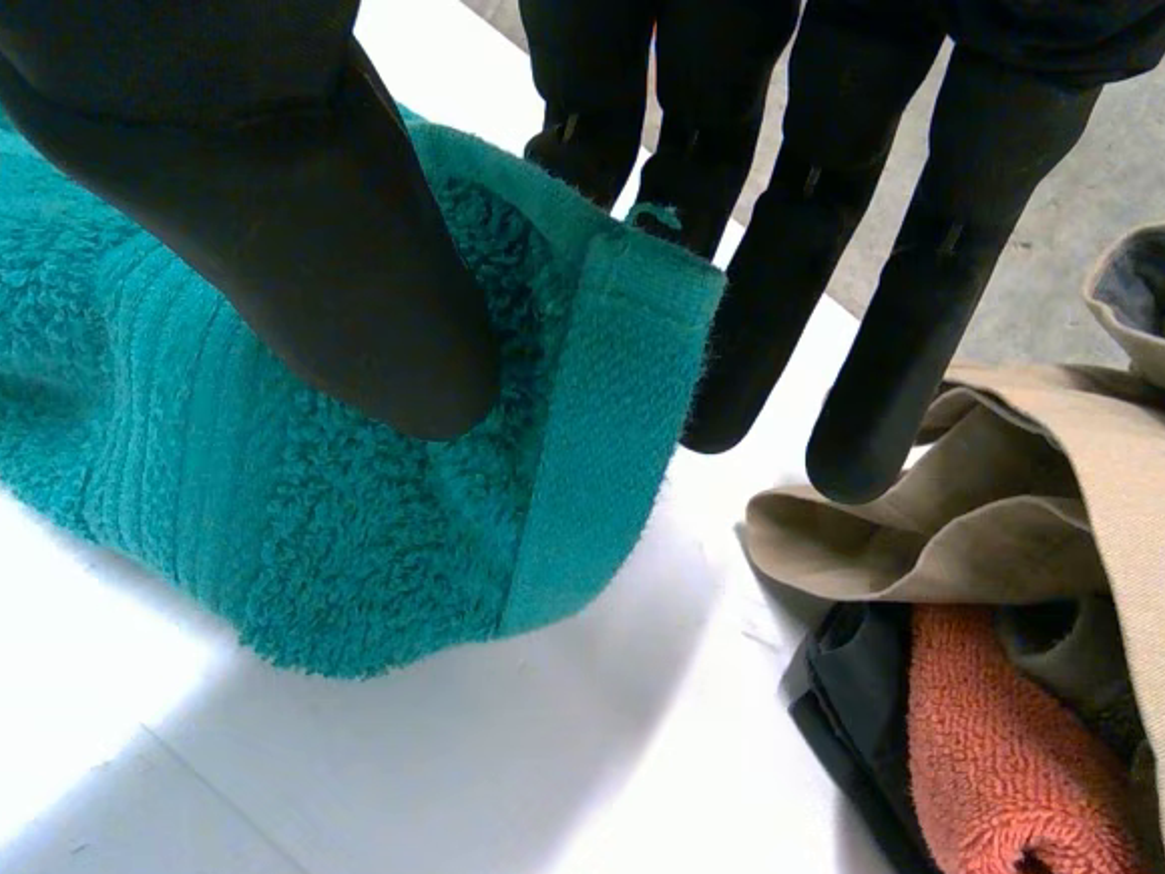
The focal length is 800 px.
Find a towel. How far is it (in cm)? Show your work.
Pixel: (1021, 794)
Edge pixels: (918, 817), (1118, 763)
Size in the image = sqrt((1118 - 918)^2 + (817 - 763)^2) = 207 px
Actual size: about 4.7 cm
Depth = focal length * actual size / size in the image = 800 * 4.7 / 207 = 18.2 cm
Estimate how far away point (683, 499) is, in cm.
31.5
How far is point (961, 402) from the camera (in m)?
0.229
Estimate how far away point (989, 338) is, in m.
0.572
